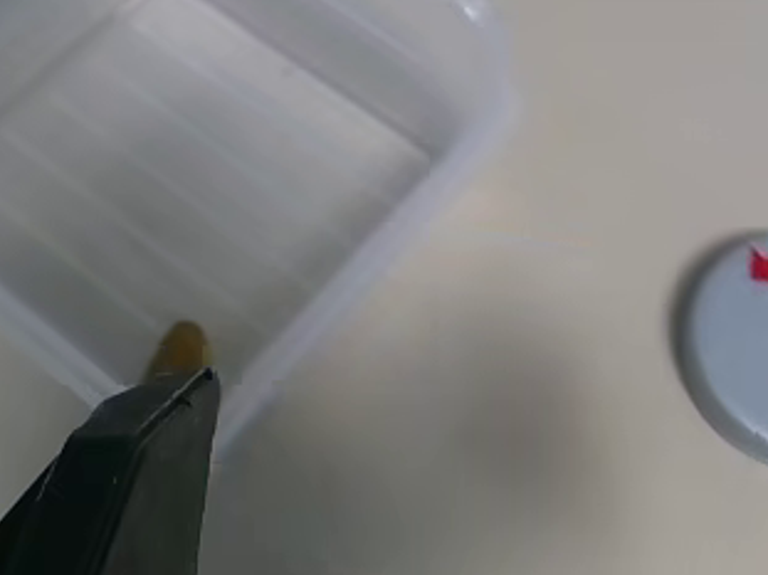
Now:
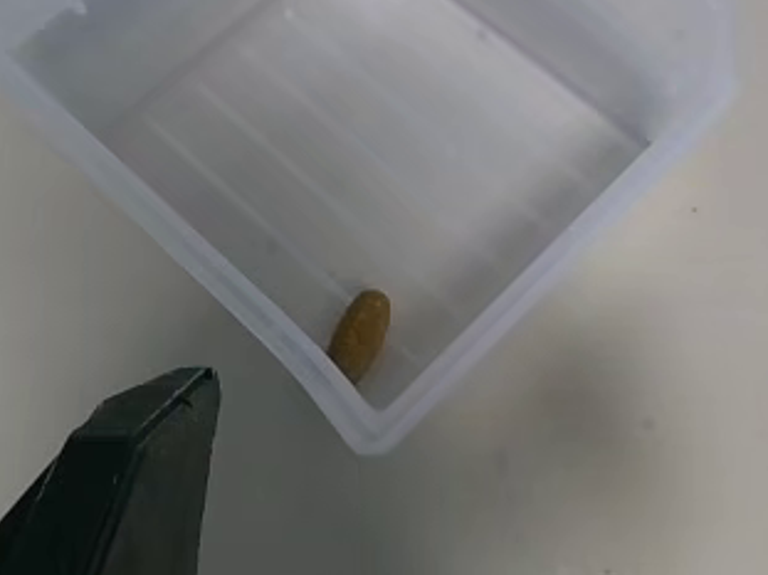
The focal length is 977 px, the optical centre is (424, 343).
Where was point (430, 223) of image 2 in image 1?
[243, 252]
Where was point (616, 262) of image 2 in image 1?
[424, 277]
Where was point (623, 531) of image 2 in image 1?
[441, 534]
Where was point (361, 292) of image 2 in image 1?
[175, 324]
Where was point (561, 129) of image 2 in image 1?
[367, 155]
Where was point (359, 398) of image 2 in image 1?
hidden
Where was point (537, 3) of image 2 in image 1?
[336, 37]
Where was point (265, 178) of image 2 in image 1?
[77, 220]
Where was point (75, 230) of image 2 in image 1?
out of view
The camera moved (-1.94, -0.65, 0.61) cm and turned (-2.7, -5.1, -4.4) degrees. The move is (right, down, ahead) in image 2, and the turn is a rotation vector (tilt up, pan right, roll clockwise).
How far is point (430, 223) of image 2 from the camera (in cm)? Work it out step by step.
Match in image 1: (243, 252)
Lens distortion: small
Without the rotation = (243, 252) rotated by (2.7, 5.1, 4.4) degrees = (340, 196)
Disparity in x = 340 - 430 = -90 px
Pixels from centre = 340 - 424 = -84 px
Depth = (focal length × move right - pixels from centre × move ahead) / disparity = (977 × (-1.94) - (-84) × 0.61) / (-90) = (-1895.38 - (-51.24)) / (-90) = -1844.14 / (-90) = 20.5 cm
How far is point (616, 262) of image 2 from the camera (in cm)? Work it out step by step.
Match in image 1: (424, 277)
Lens distortion: small
Without the rotation = (424, 277) rotated by (2.7, 5.1, 4.4) degrees = (518, 234)
Disparity in x = 518 - 616 = -98 px
Pixels from centre = 518 - 424 = 94 px
Depth = (focal length × move right - pixels from centre × move ahead) / disparity = (977 × (-1.94) - 94 × 0.61) / (-98) = (-1895.38 - 57.34) / (-98) = -1952.72 / (-98) = 19.9 cm
